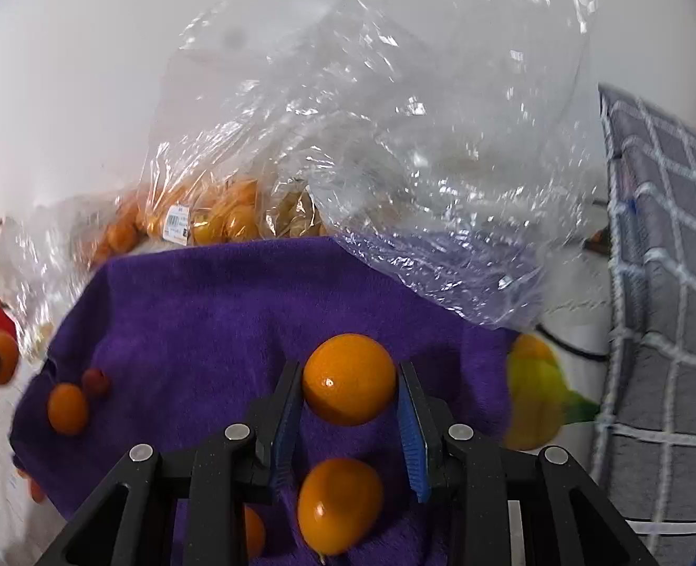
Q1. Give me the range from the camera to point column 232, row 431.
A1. 78 millimeters

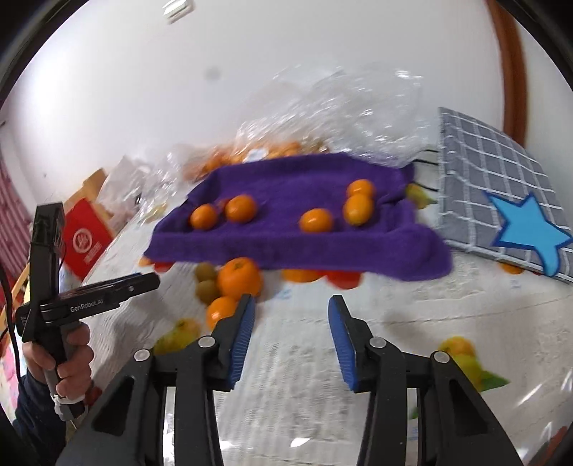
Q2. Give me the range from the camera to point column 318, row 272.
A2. 219 millimeters

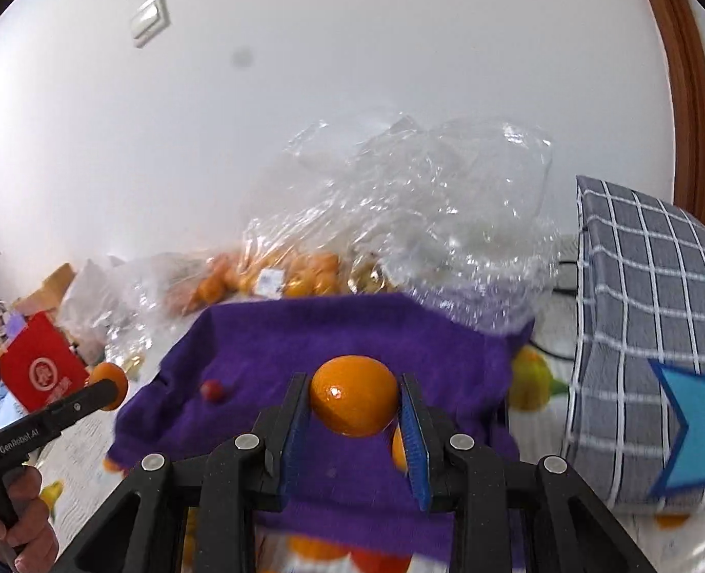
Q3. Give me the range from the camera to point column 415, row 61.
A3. 324 millimeters

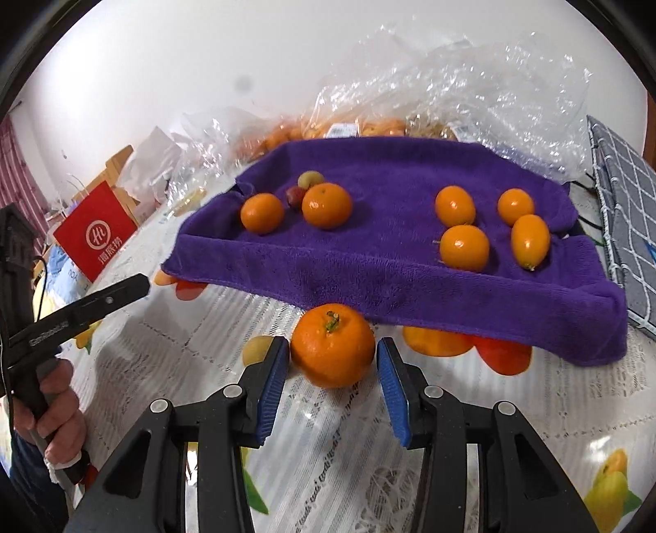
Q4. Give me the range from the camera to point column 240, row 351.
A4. 152 millimeters

